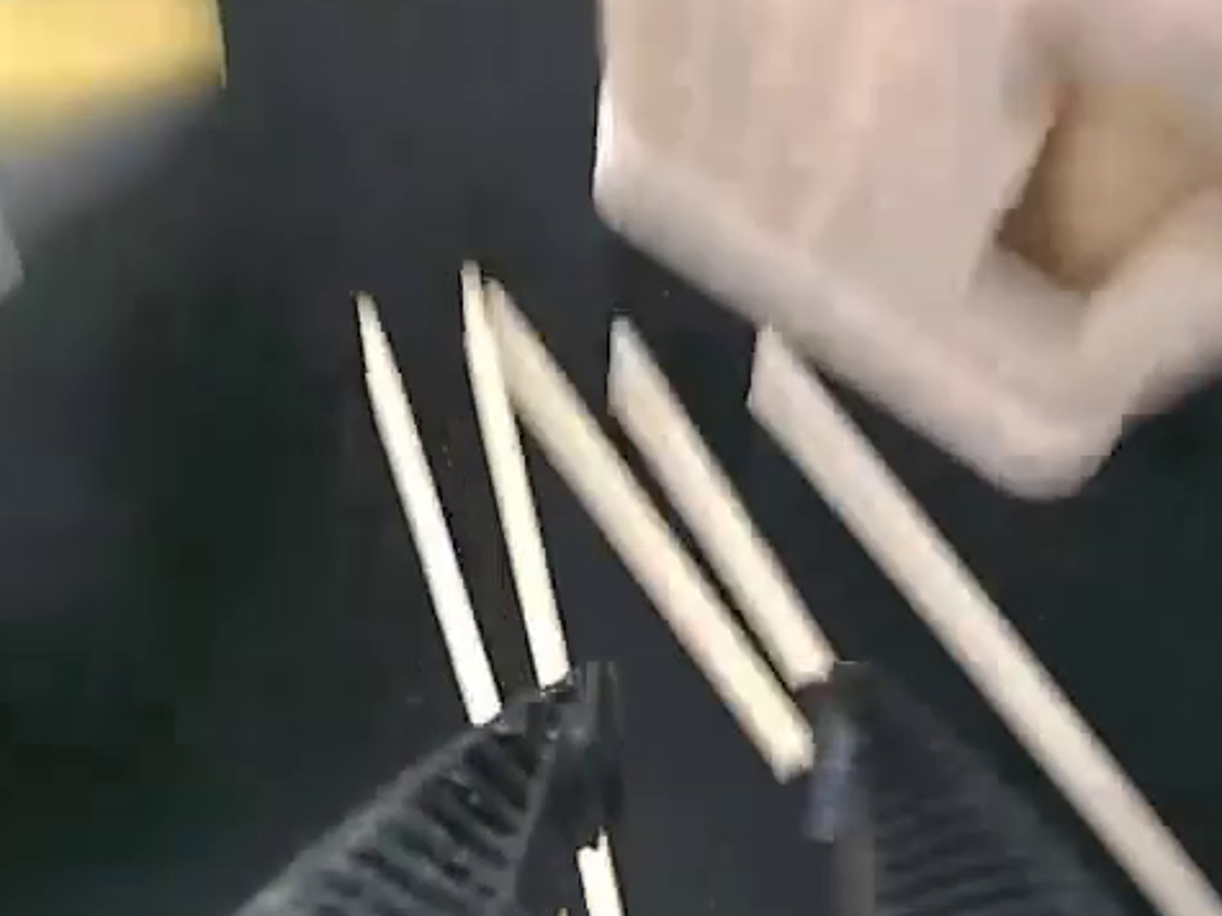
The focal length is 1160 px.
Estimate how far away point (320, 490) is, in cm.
24.4
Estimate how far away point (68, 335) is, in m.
0.246
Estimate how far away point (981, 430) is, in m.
0.254
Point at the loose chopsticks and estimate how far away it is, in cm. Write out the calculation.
Location: (654, 531)
Edge pixels: (489, 321), (800, 766)
Size in pixels = sqrt((800 - 489)**2 + (766 - 321)**2) = 543 px
Real size ~ 11.5 cm
Distance from the camera = focal length * real size / size in pixels = 1160 * 11.5 / 543 = 24.6 cm
